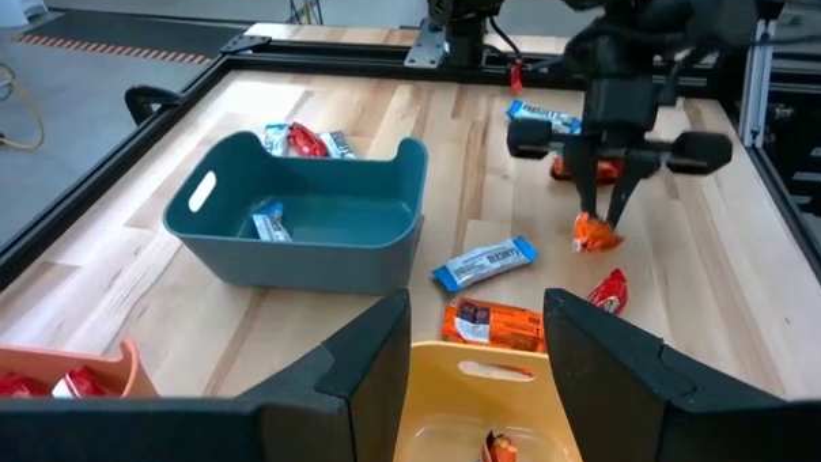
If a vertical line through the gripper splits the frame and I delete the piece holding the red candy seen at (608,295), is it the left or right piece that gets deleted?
right

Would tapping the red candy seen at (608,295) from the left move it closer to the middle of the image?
no

